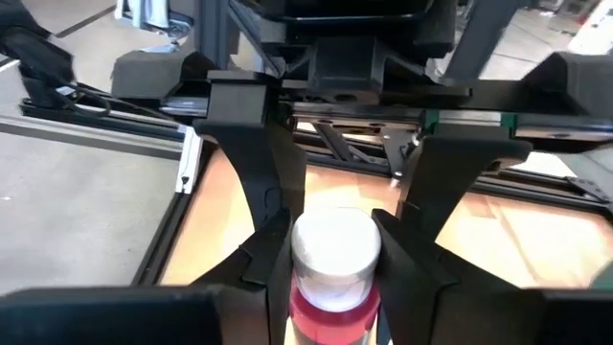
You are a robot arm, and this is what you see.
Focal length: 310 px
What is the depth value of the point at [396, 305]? Roughly 3.2 inches.
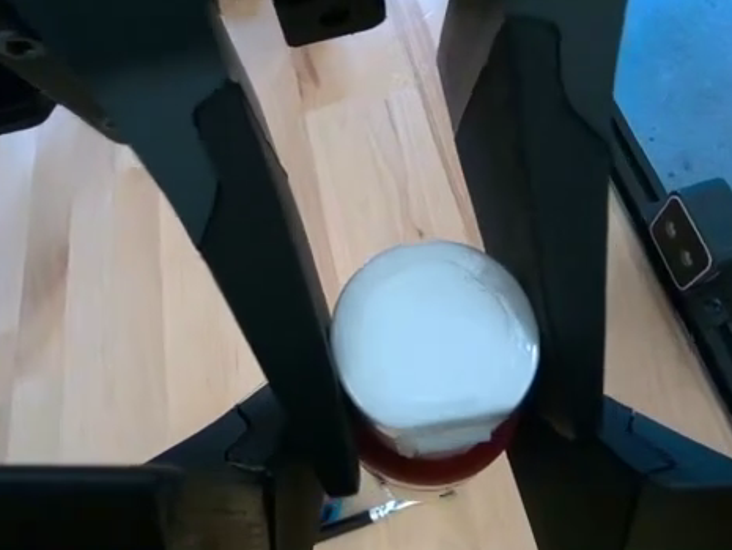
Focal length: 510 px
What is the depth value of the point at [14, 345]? Roughly 17.0 inches.
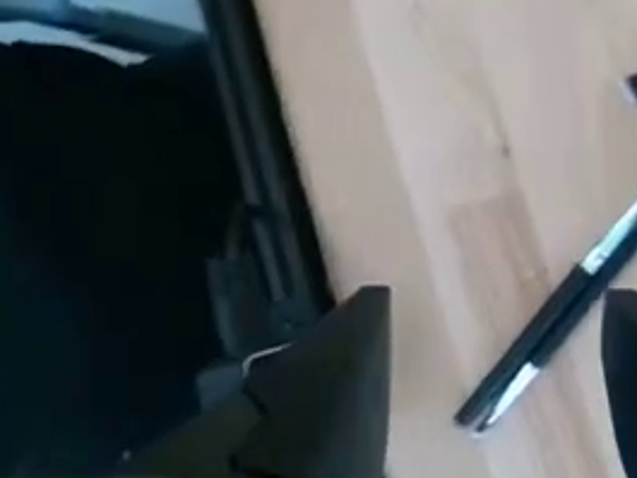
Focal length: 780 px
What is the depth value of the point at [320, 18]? Roughly 13.1 inches.
